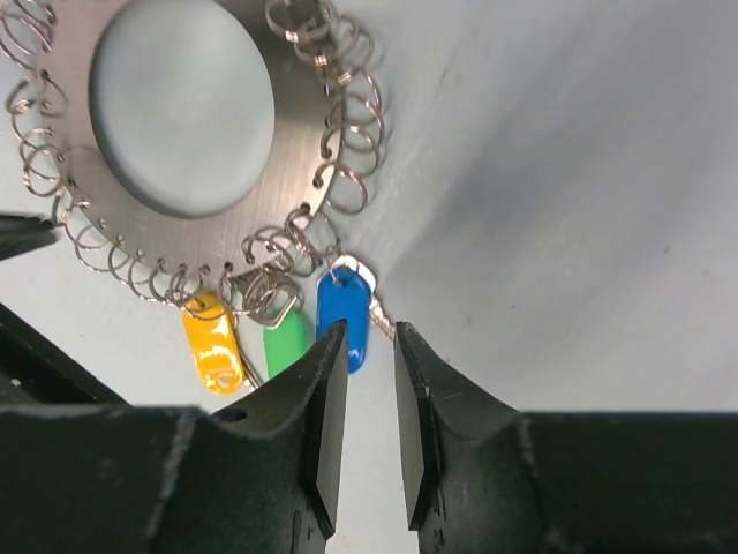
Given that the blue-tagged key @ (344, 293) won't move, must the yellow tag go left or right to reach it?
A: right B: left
A

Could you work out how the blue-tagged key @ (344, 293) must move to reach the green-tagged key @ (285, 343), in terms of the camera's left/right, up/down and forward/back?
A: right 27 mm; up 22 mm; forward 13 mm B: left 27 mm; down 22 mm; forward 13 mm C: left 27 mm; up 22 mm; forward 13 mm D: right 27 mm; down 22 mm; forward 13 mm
B

